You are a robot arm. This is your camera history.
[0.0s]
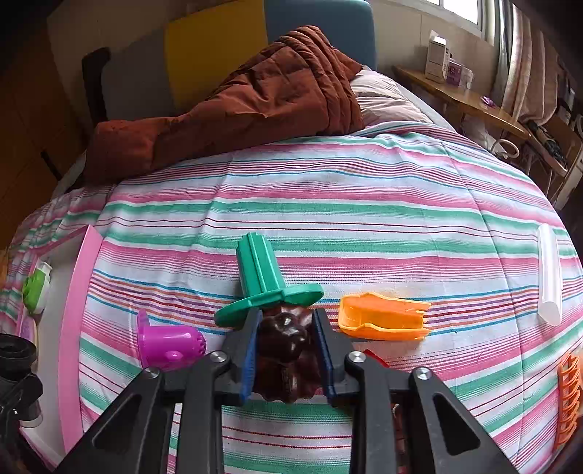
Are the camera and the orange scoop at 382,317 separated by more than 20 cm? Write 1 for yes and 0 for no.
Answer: 0
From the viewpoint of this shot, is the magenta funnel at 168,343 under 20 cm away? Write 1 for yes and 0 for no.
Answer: 1
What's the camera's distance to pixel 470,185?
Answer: Around 22 cm.
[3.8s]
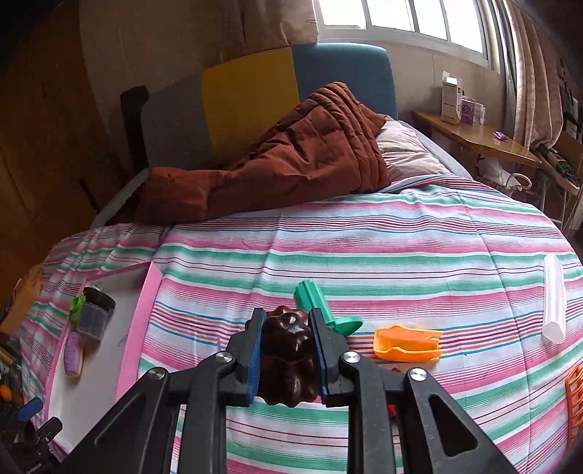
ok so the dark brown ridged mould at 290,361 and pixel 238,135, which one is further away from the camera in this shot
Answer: Pixel 238,135 is more distant.
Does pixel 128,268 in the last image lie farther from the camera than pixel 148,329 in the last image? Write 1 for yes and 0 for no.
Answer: 1
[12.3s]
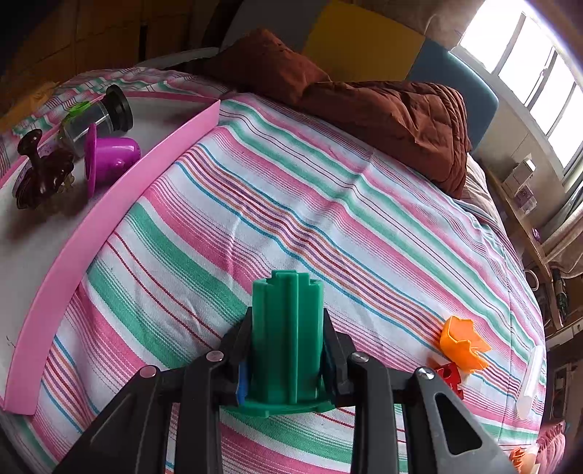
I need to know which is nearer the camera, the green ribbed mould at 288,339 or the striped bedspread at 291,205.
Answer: the green ribbed mould
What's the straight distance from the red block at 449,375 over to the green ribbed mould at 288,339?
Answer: My estimate is 15 cm.
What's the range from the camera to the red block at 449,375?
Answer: 12 cm or so.
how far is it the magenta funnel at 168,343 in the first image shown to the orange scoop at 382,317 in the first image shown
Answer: The distance is about 14 cm.
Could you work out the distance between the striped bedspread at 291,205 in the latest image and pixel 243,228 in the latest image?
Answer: 5 cm
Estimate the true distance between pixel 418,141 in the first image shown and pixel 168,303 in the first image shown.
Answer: Estimated: 39 cm.
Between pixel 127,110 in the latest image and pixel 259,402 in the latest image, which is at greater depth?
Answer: That's pixel 127,110 in the latest image.
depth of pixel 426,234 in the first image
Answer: 19 cm or so.
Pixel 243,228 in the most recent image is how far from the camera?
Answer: Around 15 cm.
